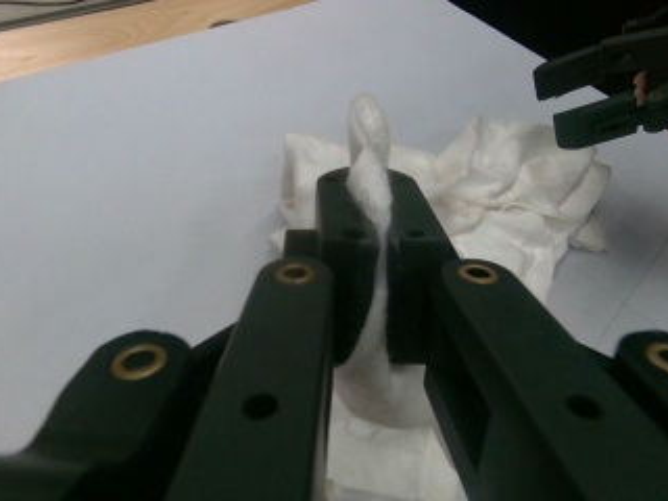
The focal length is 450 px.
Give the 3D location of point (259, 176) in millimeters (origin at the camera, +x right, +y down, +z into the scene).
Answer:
(-49, -49, 299)

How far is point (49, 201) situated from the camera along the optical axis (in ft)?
0.836

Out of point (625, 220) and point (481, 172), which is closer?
point (481, 172)

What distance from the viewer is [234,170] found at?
0.978 feet

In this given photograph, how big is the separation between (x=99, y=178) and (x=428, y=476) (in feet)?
0.808

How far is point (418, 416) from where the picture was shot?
0.356ft

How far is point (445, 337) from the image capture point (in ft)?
0.265

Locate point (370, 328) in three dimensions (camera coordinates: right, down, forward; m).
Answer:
(0.007, 0.016, 0.093)

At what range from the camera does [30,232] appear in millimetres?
240

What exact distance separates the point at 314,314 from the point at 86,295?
19.7 centimetres

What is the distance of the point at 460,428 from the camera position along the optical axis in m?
0.075

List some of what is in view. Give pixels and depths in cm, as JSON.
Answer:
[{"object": "cloth", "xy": [368, 157], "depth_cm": 10.5}]

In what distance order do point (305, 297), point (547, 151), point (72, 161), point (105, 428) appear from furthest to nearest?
1. point (547, 151)
2. point (72, 161)
3. point (305, 297)
4. point (105, 428)

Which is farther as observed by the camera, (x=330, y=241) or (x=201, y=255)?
(x=201, y=255)

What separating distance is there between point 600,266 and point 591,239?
2.2 centimetres

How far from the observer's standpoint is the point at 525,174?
0.308 m

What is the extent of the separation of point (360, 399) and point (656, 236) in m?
0.334

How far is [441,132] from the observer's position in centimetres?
36.9
